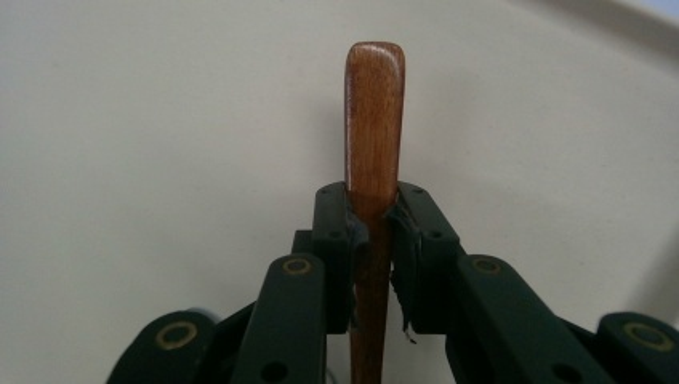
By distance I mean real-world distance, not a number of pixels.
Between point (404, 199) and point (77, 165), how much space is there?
0.154m

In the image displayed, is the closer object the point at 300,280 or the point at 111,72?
the point at 300,280

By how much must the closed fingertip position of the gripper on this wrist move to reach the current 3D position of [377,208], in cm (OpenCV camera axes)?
(0.1, -0.2, -2.2)

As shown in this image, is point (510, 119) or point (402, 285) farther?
point (510, 119)

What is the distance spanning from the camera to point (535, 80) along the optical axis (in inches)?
4.94

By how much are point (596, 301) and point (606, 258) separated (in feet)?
0.047

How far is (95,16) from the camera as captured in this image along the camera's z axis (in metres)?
0.170

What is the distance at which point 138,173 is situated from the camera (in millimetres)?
152

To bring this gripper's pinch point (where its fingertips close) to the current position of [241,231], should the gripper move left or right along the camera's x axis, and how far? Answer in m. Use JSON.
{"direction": "left", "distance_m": 0.048}

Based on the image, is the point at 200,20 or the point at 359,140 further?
the point at 200,20

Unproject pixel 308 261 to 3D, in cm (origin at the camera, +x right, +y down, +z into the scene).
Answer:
(-0.6, 1.5, 7.3)

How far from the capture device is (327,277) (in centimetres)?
7.6

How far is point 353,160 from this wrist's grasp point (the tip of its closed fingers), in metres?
0.028

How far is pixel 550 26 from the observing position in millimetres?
127

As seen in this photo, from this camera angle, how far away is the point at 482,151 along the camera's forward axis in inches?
4.94

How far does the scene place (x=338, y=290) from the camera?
7.6 centimetres

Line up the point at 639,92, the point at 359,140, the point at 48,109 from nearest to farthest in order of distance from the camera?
the point at 359,140, the point at 639,92, the point at 48,109

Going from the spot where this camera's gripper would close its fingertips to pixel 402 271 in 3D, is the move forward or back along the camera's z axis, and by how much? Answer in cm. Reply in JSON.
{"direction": "back", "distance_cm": 3.0}

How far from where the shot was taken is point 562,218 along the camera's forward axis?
4.61 inches

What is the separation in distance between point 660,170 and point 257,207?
0.141m

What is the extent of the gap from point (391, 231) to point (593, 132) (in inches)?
3.36

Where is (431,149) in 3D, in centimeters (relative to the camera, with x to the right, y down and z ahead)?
(3.4, -1.6, 12.9)

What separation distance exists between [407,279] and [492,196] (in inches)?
2.40

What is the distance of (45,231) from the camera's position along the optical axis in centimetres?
15.7

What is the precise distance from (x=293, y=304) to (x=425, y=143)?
3.51 inches

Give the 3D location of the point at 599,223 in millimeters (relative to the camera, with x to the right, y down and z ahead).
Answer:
(87, 11, 115)

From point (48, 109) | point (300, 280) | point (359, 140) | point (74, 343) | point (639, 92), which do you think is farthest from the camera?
point (48, 109)
